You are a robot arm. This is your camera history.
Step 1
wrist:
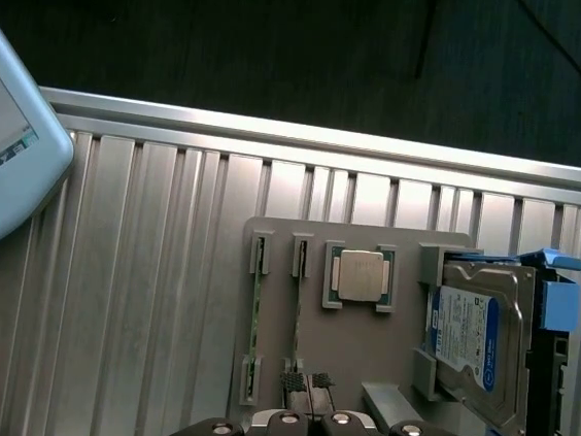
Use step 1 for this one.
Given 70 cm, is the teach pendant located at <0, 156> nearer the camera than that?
Yes
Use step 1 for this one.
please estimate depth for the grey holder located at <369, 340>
36.0 cm
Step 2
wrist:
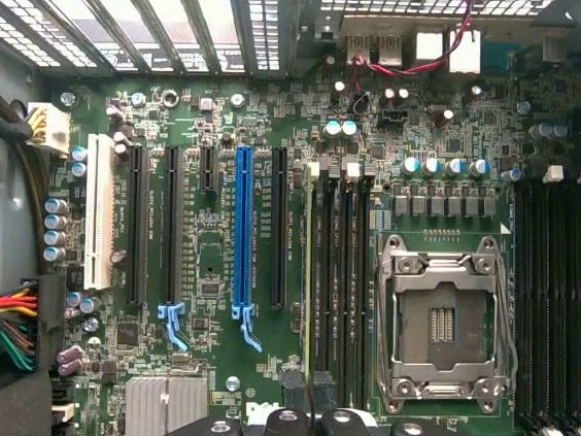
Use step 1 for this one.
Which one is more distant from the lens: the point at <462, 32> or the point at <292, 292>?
The point at <462, 32>
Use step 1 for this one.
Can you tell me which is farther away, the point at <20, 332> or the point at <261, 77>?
The point at <261, 77>
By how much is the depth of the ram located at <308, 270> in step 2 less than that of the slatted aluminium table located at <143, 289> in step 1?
13.0 cm
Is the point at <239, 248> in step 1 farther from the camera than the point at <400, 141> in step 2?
Yes
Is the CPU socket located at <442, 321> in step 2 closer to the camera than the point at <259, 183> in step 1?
Yes
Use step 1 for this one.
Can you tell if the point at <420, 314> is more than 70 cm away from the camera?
No
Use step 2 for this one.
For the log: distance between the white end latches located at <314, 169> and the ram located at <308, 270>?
5.8 cm
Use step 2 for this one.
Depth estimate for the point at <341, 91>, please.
23.4 cm
